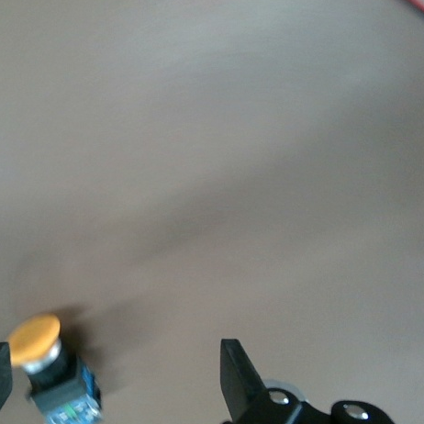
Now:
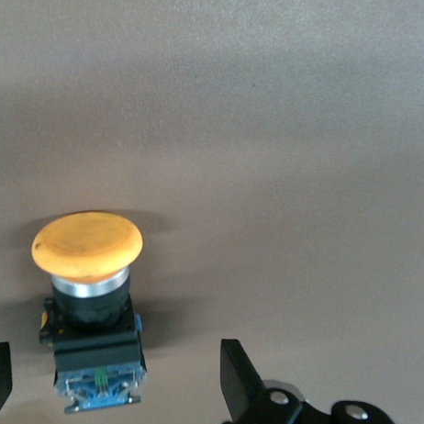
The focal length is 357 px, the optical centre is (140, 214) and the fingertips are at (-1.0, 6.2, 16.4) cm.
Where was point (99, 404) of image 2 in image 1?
out of view
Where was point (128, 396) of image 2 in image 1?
[93, 418]
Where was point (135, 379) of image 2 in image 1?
[92, 408]
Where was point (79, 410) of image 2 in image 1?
out of view
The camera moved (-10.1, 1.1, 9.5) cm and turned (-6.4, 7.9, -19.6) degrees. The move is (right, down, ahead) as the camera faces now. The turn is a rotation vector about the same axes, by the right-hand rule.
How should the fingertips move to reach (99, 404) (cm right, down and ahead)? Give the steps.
Match in image 1: out of view, so can't triangulate
Depth ~ 14.9 cm
Right of the camera = (x - centre x) * depth / focal length = (99 - 140) * 14.9 / 357 = -1.7 cm
Down from the camera = (y - centre y) * depth / focal length = (404 - 214) * 14.9 / 357 = 7.9 cm
Offset = (right, down, depth) - fingertips = (-1.7, 7.9, 14.9) - (-1.0, 6.2, 16.4) = (-0.7, 1.7, -1.5) cm
Between the fingers? maybe
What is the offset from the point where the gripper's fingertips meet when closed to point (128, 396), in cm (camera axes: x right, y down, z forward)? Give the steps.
Match in image 1: (93, 418)
Lens distortion: small
Corrected for the turn = (93, 418) rotated by (6.4, -7.9, 19.6) degrees = (-13, 341)
Shift in x = -13 - 128 = -141 px
Pixels from centre = -13 - 140 = -153 px
Depth = (focal length * move right - pixels from centre * move ahead) / shift = (357 * (-10.1) - (-153) * 9.5) / (-141) = (-3605.7 - (-1453.5)) / (-141) = -2152.2 / (-141) = 15.3 cm
Right of the camera = (x - centre x) * depth / focal length = (128 - 140) * 15.3 / 357 = -0.5 cm
Down from the camera = (y - centre y) * depth / focal length = (396 - 214) * 15.3 / 357 = 7.8 cm
Offset = (right, down, depth) - fingertips = (-0.5, 7.8, 15.3) - (-1.0, 6.2, 16.4) = (0.5, 1.6, -1.1) cm
Between the fingers? maybe
